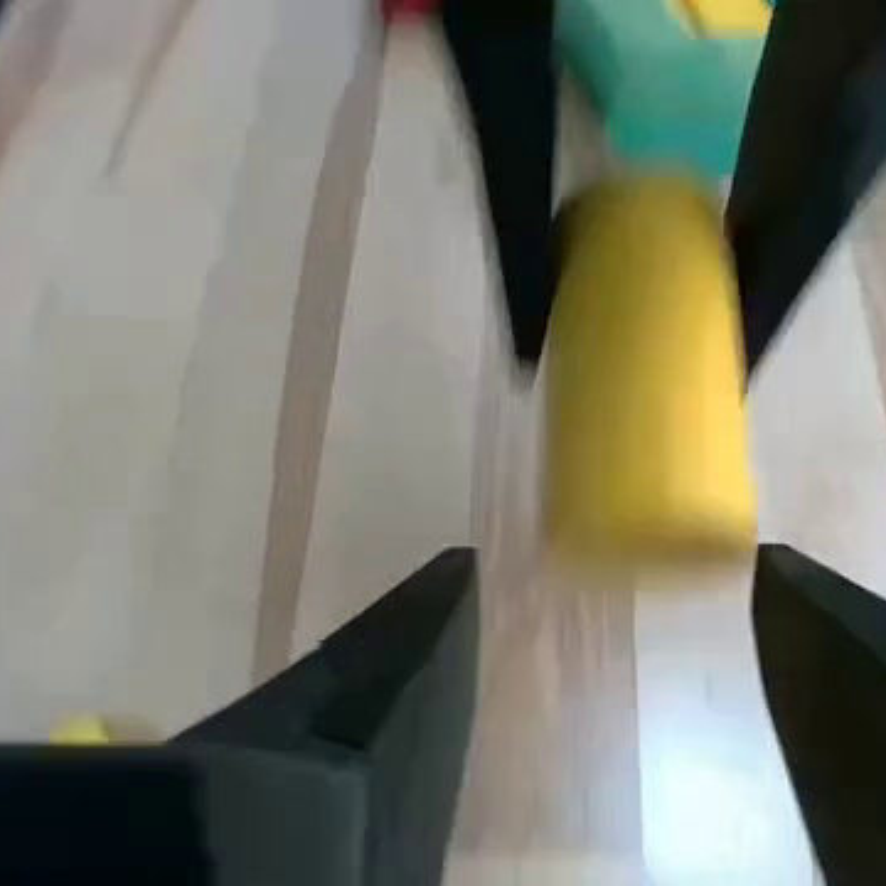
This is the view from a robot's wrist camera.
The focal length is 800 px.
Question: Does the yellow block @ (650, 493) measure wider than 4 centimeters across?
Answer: no

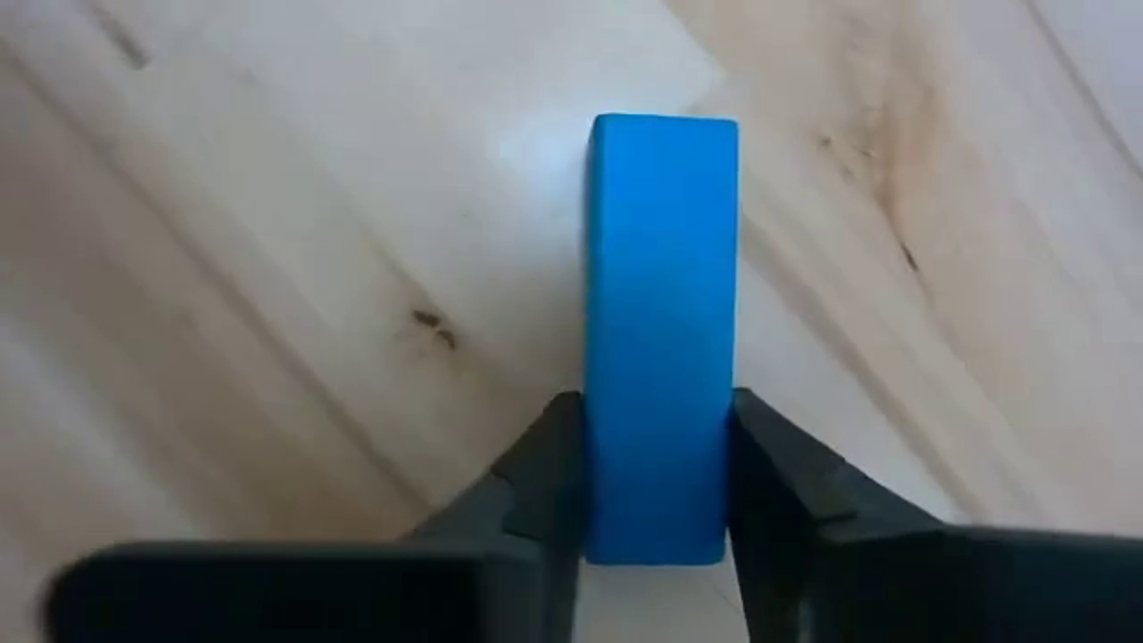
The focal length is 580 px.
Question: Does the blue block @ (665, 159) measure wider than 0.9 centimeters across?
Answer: yes

